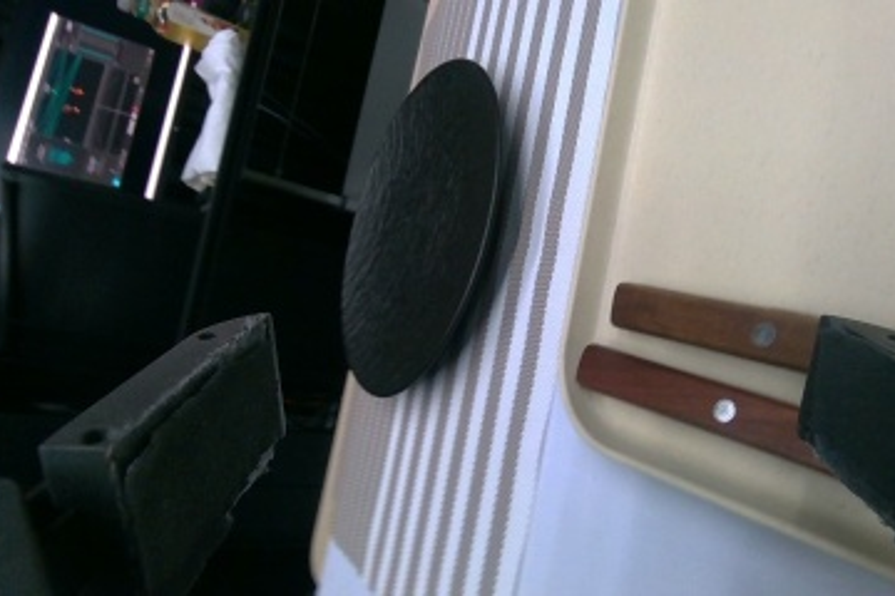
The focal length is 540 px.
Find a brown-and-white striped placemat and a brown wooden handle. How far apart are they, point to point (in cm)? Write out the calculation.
Brown-and-white striped placemat: pixel (438, 450), depth ~ 29.5 cm
Brown wooden handle: pixel (769, 336), depth ~ 13.6 cm
Gap in the image plane ~ 12.3 cm
Depth gap = 29.5 - 13.6 = 15.9 cm
Total distance = sqrt(gap in the image plane**2 + depth gap**2) = sqrt(12.3**2 + 15.9**2) = 20.1 cm
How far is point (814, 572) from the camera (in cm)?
13.2
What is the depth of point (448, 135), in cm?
33.3
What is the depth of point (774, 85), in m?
0.16
